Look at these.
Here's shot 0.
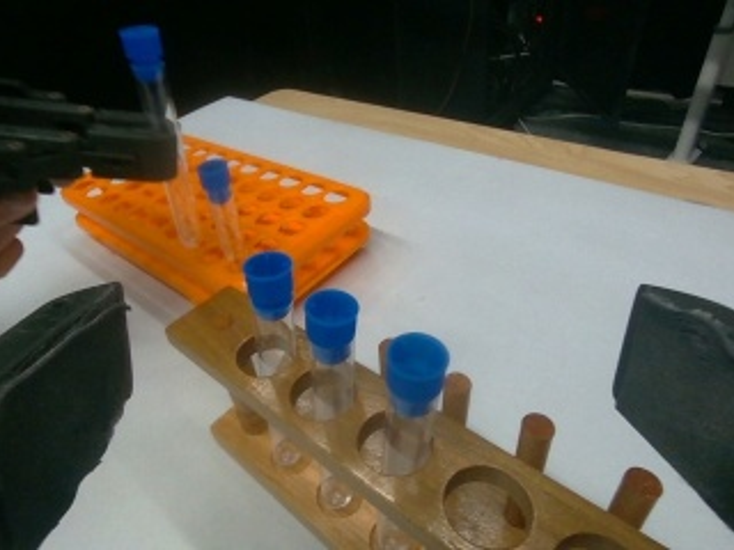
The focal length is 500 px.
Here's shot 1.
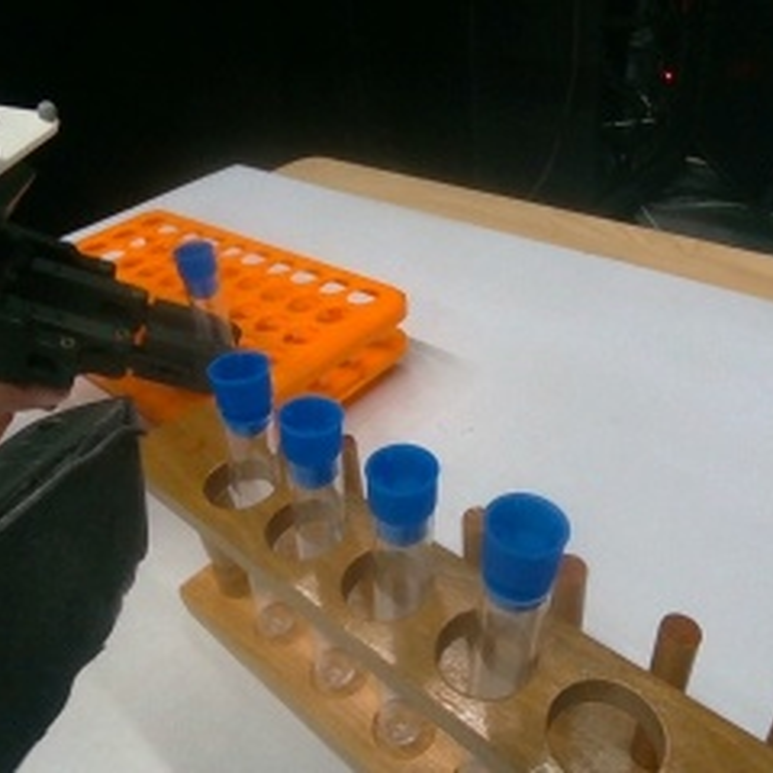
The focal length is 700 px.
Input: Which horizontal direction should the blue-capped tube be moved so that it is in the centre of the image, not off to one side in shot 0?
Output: right
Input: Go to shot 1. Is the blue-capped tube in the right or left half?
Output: right
